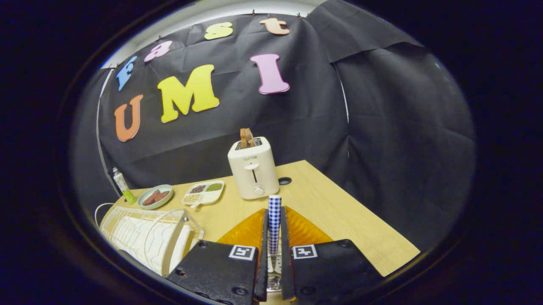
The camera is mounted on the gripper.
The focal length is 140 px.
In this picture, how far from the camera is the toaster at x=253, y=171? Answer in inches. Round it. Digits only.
13

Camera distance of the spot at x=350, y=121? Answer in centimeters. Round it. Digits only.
69

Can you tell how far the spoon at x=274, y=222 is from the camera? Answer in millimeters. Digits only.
115

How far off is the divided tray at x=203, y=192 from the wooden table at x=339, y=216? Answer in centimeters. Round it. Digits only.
43

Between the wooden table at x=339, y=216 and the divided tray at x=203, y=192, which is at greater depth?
divided tray

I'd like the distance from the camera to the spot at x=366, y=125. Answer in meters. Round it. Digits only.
0.58

